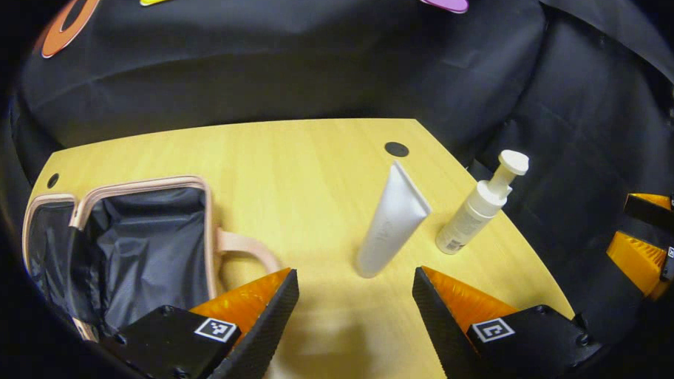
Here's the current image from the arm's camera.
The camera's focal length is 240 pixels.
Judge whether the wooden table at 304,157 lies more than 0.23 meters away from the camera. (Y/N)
Y.
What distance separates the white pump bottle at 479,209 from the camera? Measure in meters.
0.226
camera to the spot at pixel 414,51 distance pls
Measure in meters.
0.410
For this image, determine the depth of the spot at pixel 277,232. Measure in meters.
0.298
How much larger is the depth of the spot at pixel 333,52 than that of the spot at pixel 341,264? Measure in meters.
0.112
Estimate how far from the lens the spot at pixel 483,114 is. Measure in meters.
0.592
